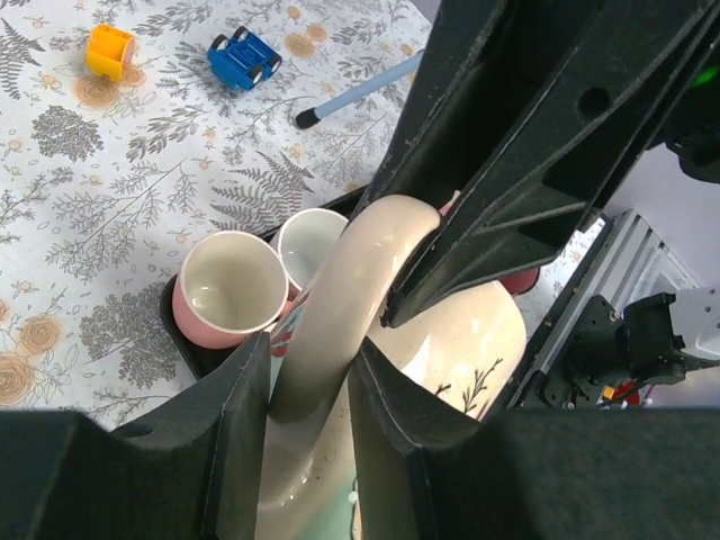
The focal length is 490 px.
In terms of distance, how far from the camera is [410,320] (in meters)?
0.149

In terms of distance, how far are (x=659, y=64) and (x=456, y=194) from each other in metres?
0.081

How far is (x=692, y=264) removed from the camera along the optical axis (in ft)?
2.736

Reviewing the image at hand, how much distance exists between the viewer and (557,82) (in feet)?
0.434

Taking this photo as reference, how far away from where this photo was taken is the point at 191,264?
0.365 meters

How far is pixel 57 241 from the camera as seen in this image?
400 millimetres

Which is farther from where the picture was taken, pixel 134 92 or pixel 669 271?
pixel 669 271

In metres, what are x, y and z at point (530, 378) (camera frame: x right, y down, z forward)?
(0.203, 0.130, 0.597)

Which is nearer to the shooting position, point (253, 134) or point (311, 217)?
point (311, 217)

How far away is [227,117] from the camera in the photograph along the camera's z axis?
1.729 feet

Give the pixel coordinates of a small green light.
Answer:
(705, 78)

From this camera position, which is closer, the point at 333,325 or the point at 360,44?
the point at 333,325

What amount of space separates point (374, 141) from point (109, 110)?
308 millimetres

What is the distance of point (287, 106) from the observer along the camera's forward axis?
570mm

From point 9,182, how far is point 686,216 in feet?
2.975

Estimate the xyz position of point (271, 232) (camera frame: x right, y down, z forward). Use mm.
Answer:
(-90, -38, 482)

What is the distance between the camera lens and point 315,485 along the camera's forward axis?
0.136m

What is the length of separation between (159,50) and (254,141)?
0.145 metres
